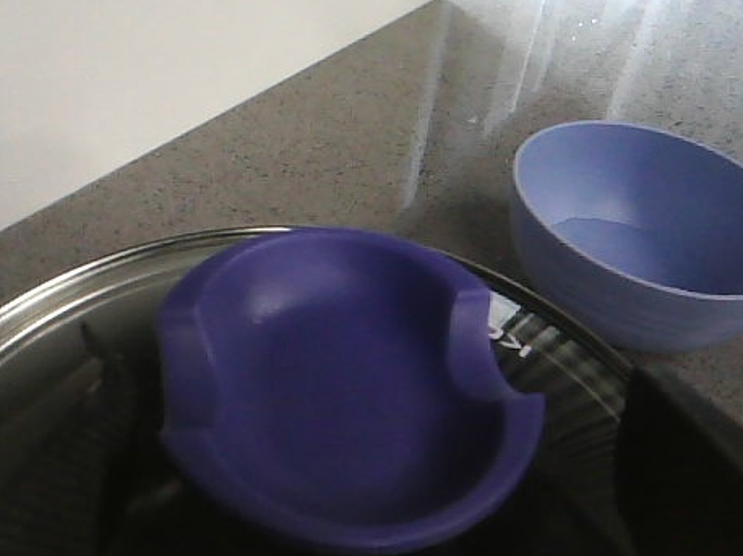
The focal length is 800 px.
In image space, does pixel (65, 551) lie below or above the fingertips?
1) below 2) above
1
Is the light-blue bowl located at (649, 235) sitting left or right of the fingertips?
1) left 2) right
2
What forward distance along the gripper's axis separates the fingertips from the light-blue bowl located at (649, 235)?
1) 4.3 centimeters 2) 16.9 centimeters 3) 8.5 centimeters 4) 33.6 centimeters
4
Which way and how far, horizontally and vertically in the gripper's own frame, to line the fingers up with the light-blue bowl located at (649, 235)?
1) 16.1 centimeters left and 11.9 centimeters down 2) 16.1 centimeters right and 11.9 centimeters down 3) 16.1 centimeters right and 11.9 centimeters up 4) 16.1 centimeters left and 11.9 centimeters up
2
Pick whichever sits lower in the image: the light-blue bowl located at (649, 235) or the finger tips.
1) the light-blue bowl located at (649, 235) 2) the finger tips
2
